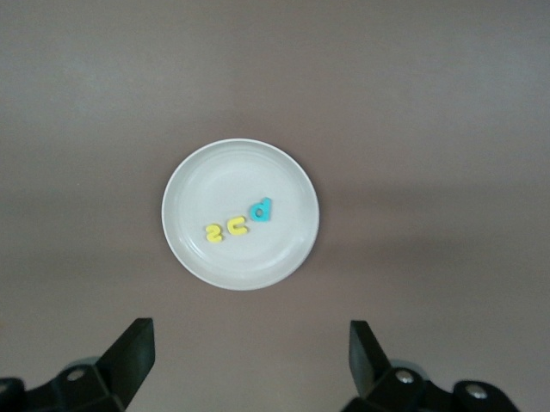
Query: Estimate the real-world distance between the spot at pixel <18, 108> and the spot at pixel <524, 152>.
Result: ~0.65 m
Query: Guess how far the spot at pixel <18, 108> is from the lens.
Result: ~0.41 m
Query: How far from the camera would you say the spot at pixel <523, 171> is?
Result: ~0.44 m
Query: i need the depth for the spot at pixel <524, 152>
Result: ~0.43 m
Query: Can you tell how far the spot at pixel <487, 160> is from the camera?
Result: ~0.43 m
